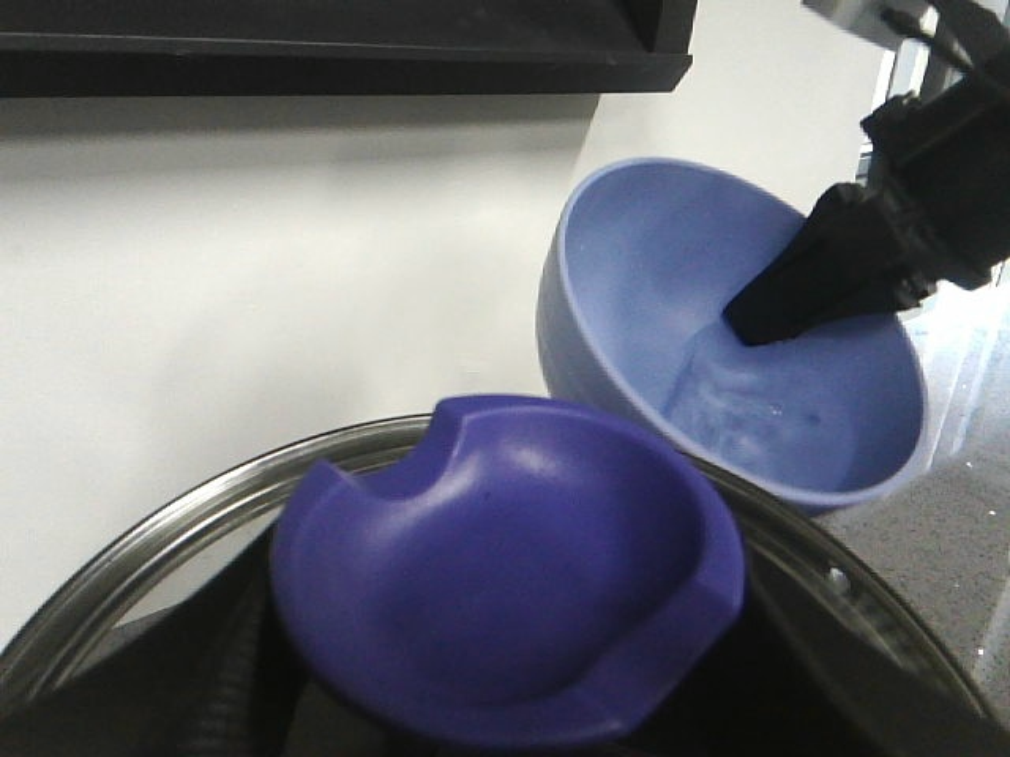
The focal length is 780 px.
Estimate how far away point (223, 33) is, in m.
0.332
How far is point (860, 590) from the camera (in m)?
0.162
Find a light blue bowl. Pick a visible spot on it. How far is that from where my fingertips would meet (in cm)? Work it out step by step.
Where the fingertips would meet: pixel (503, 567), depth ≈ 11.6 cm
Light blue bowl: pixel (815, 417), depth ≈ 31.7 cm
Forward = object depth - fingertip depth = 31.7 - 11.6 = 20.1 cm
Right of the fingertips ≈ 12.6 cm
Down from the fingertips ≈ -0.5 cm
Total distance = sqrt(forward^2 + right^2 + down^2) = sqrt(20.1^2 + 12.6^2 + (-0.5)^2) = 23.7 cm
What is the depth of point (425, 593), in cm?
9.8
